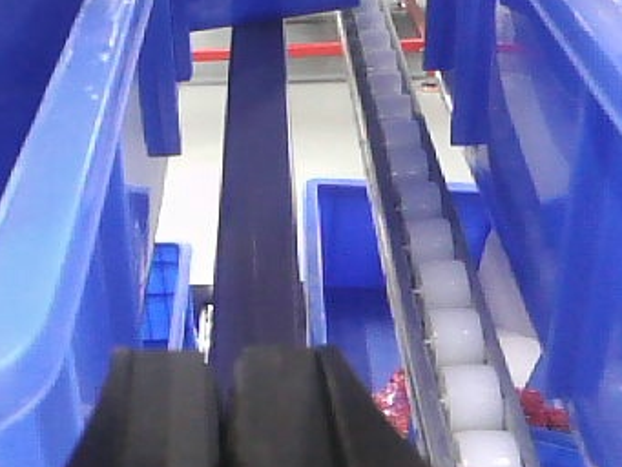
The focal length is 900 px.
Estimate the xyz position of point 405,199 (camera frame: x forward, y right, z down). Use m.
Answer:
(0.514, 0.053, -0.019)

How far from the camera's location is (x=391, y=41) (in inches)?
26.67

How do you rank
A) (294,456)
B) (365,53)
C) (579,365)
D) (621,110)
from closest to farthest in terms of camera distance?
(294,456), (621,110), (579,365), (365,53)

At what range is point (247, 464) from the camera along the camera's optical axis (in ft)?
0.298

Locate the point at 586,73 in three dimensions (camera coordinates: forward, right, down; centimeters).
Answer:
(26.9, 7.9, -4.7)

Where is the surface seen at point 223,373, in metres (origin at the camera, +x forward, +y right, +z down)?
(0.349, -0.034, 0.053)

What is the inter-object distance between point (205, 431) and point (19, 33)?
556 mm

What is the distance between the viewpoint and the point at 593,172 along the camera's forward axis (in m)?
0.304

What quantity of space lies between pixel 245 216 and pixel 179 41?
0.157 metres

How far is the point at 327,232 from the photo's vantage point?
125.5 centimetres

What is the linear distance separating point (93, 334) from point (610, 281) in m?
0.170

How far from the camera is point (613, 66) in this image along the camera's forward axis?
0.252 meters

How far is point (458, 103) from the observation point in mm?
520

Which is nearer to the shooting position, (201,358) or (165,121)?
(201,358)

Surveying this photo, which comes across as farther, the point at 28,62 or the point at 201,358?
the point at 28,62

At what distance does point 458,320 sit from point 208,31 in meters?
0.325

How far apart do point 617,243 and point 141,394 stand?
0.752 ft

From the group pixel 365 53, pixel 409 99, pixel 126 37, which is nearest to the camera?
pixel 126 37

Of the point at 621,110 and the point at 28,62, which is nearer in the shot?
the point at 621,110

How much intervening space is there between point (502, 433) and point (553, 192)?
0.100 m

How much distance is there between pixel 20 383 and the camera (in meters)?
0.153

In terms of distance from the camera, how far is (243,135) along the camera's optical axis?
0.527 meters

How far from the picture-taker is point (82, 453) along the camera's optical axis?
9.1 cm
